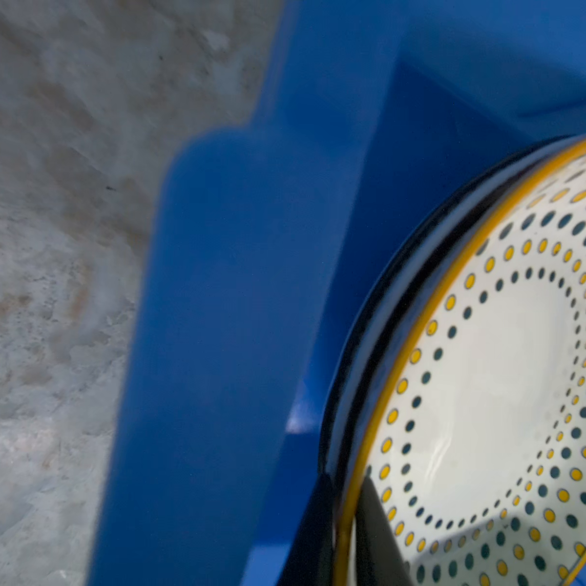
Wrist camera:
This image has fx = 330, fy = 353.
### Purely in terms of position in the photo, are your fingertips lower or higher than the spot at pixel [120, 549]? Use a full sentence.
In the photo, the fingertips appear higher than the spot at pixel [120, 549].

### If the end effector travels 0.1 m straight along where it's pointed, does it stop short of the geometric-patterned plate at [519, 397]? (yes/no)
No

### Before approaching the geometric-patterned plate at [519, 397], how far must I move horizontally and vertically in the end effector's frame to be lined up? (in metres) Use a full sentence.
To line the gripper up with the geometric-patterned plate at [519, 397] in its own frame, it should move 0.090 m to the right and 0.025 m down.

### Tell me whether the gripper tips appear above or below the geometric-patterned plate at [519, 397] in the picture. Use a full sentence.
The gripper tips appear below the geometric-patterned plate at [519, 397] in the picture.

